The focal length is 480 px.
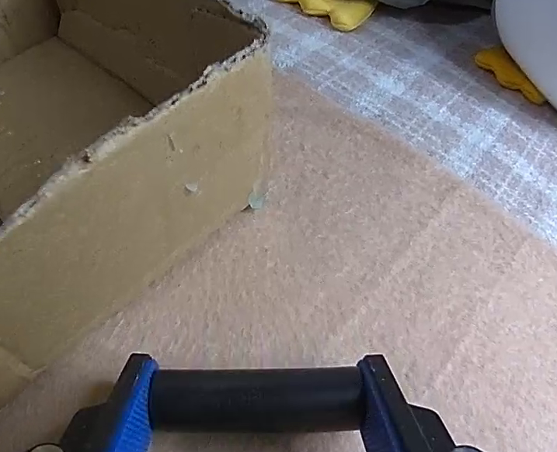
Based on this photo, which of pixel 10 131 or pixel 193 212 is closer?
pixel 193 212

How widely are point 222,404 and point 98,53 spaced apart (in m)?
0.170

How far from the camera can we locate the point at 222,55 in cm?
13.9

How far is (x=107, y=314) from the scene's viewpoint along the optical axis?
0.133 m

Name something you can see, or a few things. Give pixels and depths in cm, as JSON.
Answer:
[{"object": "table", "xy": [408, 286], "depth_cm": 15.2}, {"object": "cardboard box", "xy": [113, 200], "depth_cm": 10.2}]

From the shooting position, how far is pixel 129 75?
192 mm

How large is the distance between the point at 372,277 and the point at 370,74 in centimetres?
11.2

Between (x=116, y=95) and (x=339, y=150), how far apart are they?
9.6cm

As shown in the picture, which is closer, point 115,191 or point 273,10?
point 115,191

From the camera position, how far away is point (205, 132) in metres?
0.115

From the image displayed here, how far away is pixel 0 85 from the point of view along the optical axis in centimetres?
19.6

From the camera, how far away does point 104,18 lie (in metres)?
0.189

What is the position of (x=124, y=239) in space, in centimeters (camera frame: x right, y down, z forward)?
(-3.8, 0.3, 11.6)

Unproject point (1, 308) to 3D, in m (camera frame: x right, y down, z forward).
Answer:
(-0.060, 0.018, 0.091)

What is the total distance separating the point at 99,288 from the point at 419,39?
8.36 inches

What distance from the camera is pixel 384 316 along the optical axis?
0.146 meters

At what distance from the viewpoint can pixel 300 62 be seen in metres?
0.222

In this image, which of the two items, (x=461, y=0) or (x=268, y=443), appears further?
(x=461, y=0)
